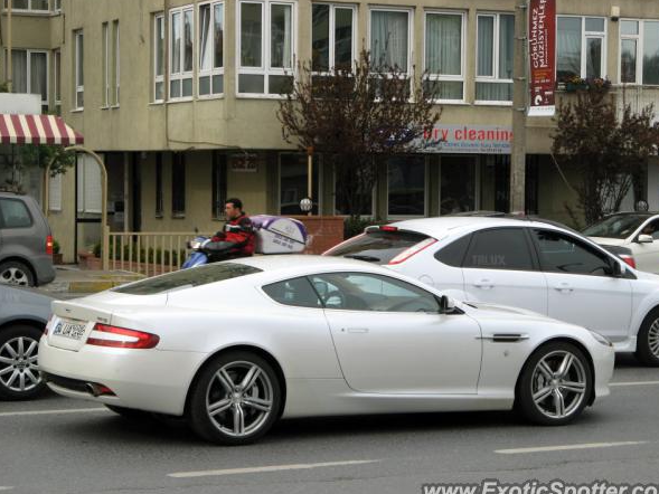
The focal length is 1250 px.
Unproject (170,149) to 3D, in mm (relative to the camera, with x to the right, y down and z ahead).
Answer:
(-3736, -2302, 29512)

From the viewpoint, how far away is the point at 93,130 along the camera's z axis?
34.3 m

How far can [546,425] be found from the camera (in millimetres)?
9884

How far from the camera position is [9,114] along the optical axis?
24931mm

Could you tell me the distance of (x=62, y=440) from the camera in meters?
9.02

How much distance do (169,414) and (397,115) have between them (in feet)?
62.0

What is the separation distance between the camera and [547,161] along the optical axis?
1272 inches

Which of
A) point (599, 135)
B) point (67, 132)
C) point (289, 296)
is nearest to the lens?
point (289, 296)

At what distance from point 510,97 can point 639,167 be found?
346cm

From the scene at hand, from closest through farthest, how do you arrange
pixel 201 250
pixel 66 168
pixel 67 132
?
1. pixel 201 250
2. pixel 67 132
3. pixel 66 168

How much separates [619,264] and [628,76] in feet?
62.1

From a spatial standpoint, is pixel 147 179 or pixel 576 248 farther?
pixel 147 179

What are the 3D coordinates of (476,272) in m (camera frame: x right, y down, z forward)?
(1.46, 0.25, 12.52)

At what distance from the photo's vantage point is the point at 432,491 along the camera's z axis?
7.57 m

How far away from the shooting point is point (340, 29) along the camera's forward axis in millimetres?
28495

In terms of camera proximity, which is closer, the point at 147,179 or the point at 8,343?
the point at 8,343

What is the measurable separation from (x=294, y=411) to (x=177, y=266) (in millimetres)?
15427

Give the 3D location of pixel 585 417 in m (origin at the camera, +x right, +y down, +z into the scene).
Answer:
(2.12, 1.41, 10.37)

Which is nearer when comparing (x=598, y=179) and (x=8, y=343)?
(x=8, y=343)

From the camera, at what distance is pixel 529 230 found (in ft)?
42.5

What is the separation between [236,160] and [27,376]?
18.6 metres

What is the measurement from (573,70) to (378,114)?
21.1ft

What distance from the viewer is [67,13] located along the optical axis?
36.2 meters
